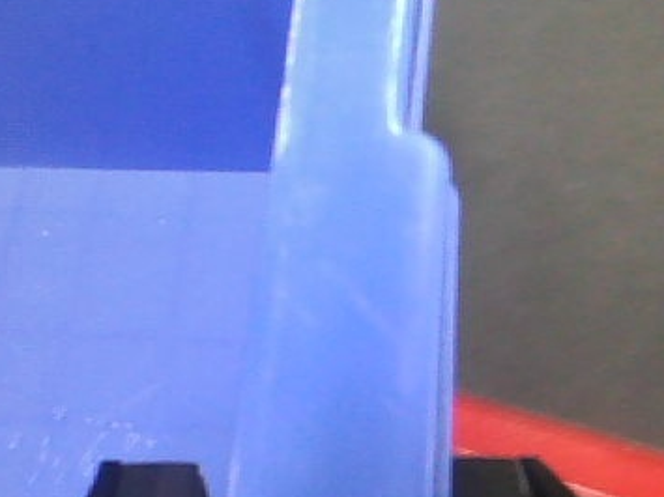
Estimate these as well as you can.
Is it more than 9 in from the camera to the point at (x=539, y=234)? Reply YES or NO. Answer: YES
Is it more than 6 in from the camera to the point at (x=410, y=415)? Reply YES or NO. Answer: NO
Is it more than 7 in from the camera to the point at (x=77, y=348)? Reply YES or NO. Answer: YES
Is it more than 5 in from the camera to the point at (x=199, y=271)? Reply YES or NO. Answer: YES
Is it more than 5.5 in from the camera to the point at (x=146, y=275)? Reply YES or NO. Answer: YES
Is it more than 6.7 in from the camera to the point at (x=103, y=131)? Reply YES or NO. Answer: YES
